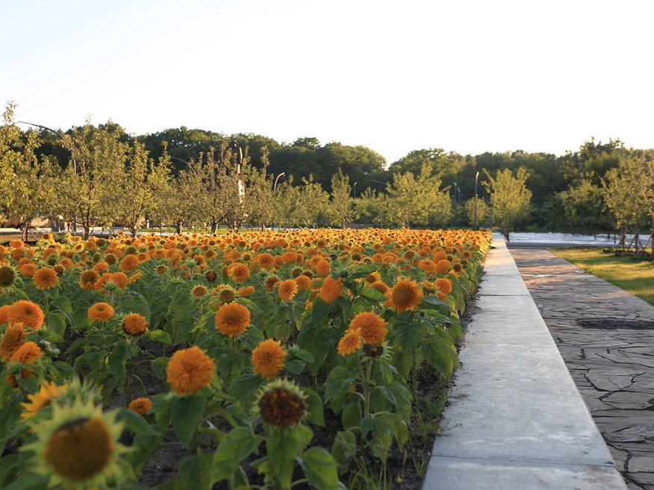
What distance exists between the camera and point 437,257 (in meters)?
5.78

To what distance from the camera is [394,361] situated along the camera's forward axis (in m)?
3.56

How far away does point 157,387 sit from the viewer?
4118mm

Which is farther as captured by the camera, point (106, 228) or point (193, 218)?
point (193, 218)

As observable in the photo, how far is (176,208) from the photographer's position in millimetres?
22349

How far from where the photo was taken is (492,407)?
4054mm

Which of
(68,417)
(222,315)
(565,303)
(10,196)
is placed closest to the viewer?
(68,417)

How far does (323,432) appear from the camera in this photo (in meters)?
3.47

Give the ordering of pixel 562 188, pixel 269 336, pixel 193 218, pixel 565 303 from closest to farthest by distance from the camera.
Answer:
1. pixel 269 336
2. pixel 565 303
3. pixel 193 218
4. pixel 562 188

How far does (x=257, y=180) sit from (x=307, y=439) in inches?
1068

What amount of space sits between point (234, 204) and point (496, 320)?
59.3 feet

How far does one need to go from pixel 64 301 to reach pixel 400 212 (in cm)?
2719

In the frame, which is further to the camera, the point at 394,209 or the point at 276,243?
the point at 394,209

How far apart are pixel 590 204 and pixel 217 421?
4439 cm

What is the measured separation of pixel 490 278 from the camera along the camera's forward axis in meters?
12.4

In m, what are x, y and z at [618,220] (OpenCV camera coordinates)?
(12.44, -1.04, 24.77)

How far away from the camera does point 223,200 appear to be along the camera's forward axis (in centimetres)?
2404

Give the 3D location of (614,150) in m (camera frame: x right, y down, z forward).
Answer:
(35.32, -11.66, 71.25)

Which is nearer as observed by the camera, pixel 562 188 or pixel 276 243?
pixel 276 243

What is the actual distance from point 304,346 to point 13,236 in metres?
32.7

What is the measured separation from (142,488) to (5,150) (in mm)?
12646

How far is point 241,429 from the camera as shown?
6.23 feet

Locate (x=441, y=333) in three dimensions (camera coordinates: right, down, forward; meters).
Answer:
(0.74, 0.57, 3.72)
